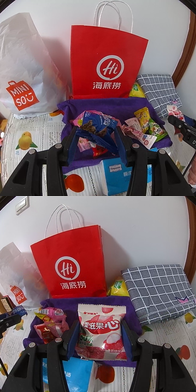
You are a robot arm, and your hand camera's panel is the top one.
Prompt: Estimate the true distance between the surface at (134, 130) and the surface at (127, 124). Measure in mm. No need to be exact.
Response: about 40 mm

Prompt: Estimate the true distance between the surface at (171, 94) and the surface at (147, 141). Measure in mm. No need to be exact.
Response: about 428 mm

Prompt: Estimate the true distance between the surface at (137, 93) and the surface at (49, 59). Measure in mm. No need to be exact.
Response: about 360 mm

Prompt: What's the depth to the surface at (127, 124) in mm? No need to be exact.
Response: about 287 mm

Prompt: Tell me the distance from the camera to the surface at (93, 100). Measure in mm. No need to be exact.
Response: about 327 mm

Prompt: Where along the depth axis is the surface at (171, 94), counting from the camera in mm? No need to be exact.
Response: about 441 mm

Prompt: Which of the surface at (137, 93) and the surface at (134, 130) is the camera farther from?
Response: the surface at (137, 93)

